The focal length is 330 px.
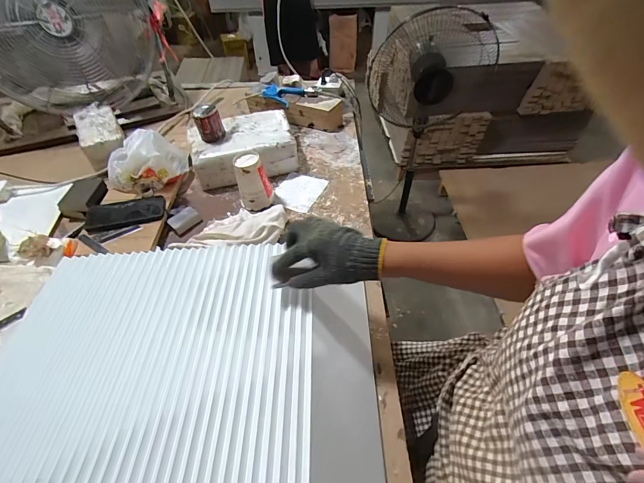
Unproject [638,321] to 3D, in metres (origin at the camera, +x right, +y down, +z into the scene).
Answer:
(0.172, 0.044, 0.177)

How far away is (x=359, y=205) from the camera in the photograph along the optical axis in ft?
2.565

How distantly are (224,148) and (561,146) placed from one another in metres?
2.015

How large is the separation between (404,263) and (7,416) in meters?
0.581

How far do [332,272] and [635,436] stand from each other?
0.315 metres

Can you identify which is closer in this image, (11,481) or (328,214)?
(11,481)

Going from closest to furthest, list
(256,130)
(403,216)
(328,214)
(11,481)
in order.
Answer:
1. (11,481)
2. (328,214)
3. (256,130)
4. (403,216)

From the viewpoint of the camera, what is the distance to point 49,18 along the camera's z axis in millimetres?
880

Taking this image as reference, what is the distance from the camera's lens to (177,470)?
42.8 cm

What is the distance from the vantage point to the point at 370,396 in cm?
50.5

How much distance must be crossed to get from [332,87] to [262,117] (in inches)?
14.50

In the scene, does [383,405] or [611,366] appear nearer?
[611,366]

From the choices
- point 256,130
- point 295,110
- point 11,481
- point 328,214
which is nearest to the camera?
point 11,481

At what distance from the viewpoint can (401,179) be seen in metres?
1.879

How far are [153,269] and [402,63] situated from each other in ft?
5.650

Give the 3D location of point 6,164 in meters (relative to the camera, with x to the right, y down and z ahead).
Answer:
(-0.936, -0.230, 0.969)

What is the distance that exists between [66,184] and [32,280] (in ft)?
1.443

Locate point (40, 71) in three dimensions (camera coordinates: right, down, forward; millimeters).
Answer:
(-839, -507, 974)

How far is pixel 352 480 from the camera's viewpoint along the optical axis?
1.587 ft

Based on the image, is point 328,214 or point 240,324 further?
point 328,214

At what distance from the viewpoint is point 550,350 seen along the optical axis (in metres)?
0.203

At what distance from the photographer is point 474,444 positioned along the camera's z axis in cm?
30.3

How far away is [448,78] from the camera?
3.278ft
